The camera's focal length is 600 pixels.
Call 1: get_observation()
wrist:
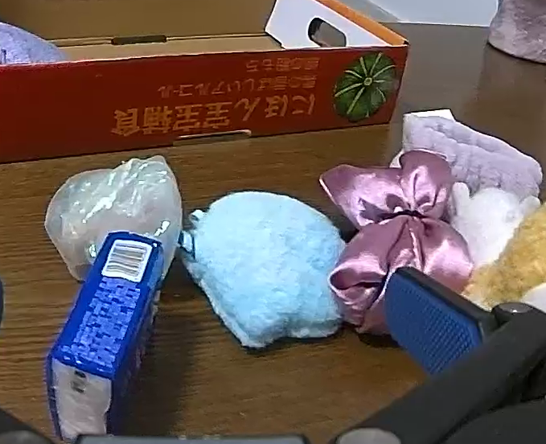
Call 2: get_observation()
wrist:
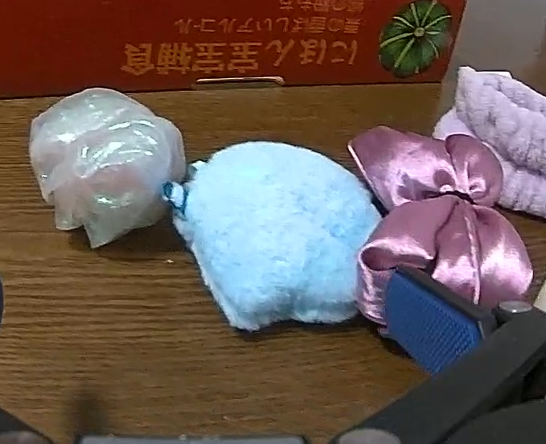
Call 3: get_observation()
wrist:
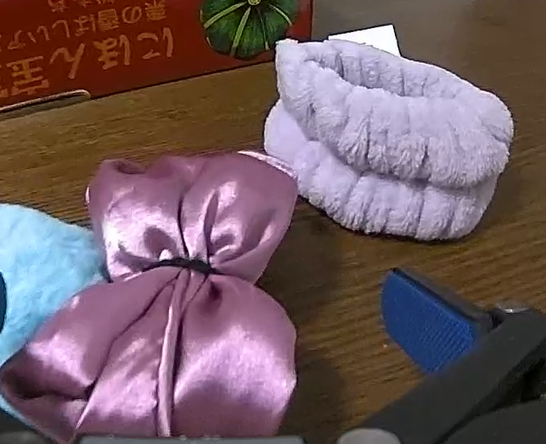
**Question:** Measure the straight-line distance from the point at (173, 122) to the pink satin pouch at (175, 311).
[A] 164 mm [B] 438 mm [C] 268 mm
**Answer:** A

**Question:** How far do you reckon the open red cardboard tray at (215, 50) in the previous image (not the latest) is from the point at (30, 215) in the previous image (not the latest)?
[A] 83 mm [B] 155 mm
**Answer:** B

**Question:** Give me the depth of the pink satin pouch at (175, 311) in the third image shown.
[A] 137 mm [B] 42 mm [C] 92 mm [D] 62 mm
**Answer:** A

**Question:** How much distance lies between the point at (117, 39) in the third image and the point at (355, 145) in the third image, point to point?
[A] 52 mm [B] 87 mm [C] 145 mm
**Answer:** C

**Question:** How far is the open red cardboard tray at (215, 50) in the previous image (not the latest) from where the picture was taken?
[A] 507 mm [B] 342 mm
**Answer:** B

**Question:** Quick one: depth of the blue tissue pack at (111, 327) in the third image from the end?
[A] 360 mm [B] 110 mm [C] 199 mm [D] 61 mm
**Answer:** C

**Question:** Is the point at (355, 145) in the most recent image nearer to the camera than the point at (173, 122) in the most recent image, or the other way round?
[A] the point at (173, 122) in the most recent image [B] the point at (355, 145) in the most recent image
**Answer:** B

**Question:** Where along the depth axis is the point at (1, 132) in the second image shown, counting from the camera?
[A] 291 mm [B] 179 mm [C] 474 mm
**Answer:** A

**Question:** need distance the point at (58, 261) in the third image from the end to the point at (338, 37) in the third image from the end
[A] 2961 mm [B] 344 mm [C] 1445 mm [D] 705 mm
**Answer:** B

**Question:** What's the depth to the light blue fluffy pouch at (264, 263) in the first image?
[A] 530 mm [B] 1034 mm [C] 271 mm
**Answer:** C

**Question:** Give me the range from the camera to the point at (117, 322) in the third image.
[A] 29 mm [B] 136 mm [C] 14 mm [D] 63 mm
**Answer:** B

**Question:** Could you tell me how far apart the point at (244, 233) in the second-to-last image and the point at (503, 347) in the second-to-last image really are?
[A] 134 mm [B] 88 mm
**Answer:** A

